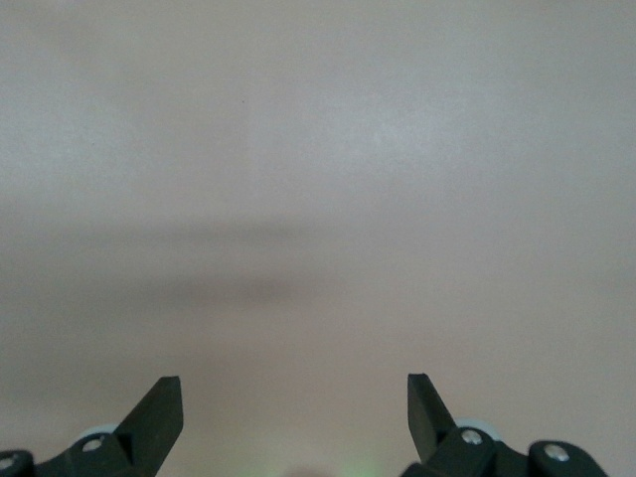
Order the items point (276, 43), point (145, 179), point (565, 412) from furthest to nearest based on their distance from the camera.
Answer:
point (565, 412) > point (145, 179) > point (276, 43)

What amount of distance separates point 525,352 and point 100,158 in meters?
0.774

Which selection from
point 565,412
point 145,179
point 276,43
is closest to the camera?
point 276,43

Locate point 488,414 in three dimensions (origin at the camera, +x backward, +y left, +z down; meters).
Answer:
(-0.675, -0.297, 0.310)

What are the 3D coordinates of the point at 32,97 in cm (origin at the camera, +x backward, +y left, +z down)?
(-59.4, 44.9, -22.2)

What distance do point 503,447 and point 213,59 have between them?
0.618m

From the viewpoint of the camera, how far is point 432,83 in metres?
0.581

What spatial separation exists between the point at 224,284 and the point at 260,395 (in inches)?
8.16

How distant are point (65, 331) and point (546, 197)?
2.731ft

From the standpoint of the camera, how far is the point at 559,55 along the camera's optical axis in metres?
0.571

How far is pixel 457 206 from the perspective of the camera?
2.015 ft

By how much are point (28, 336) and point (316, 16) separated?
71.2cm

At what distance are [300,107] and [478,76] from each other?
0.274 meters

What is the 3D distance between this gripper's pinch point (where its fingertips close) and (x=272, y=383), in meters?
0.543

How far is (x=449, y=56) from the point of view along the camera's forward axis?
0.574 metres

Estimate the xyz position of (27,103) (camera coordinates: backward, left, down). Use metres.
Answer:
(-0.595, 0.458, -0.213)

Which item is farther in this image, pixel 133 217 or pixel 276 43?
pixel 133 217

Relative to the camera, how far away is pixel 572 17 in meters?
0.561

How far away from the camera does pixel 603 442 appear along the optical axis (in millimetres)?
682

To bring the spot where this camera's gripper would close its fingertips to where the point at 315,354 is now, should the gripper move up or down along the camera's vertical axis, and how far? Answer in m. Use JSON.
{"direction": "down", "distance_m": 0.136}

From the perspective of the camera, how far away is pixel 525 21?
1.848ft

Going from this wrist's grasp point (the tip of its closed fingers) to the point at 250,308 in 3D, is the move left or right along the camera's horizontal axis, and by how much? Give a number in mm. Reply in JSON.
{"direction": "left", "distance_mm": 106}

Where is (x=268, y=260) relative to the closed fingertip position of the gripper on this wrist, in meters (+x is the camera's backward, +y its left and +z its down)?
(-0.470, 0.074, -0.026)

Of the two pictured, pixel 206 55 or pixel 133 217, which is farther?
pixel 133 217

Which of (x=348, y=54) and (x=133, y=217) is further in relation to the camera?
(x=133, y=217)

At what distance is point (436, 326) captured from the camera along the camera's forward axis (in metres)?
0.649

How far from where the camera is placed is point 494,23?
0.565m
